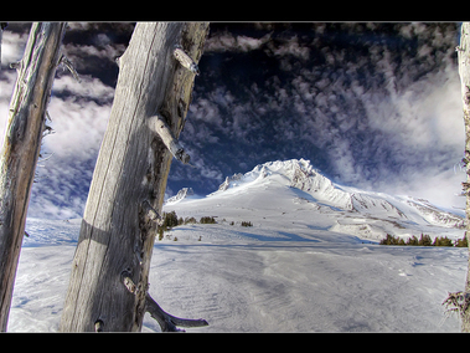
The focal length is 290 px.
> Can you estimate how wide the tree trunk at (133,178) actually is?
Measured across, the tree trunk at (133,178) comes to 33 centimetres.
> Q: distance between the vertical wooden log at (21,162) and the tree trunk at (133,178)?
The vertical wooden log at (21,162) and the tree trunk at (133,178) sit about 92 centimetres from each other.
> Report the depth value at the tree trunk at (133,178).
The depth of the tree trunk at (133,178) is 133 centimetres.
